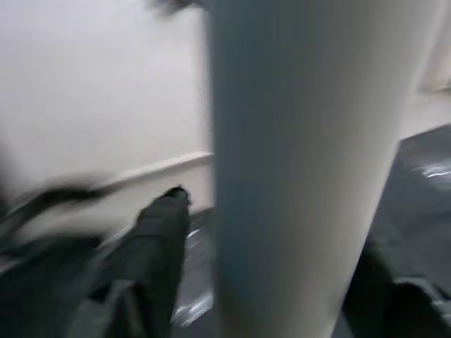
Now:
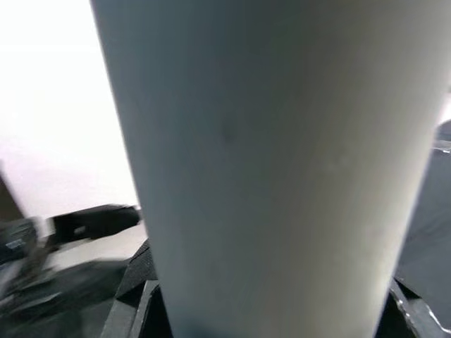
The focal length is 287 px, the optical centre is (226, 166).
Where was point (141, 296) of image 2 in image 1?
on the gripper
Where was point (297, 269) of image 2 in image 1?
out of view
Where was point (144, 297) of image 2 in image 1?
on the gripper
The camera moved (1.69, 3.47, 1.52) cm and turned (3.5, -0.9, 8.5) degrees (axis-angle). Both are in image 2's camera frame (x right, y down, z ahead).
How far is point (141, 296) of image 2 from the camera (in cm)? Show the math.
In image 1: it moves with the camera, so can't triangulate
Estimated depth ≈ 6.5 cm
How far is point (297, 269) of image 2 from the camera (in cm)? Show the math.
In image 1: out of view, so can't triangulate
Estimated depth ≈ 5.4 cm
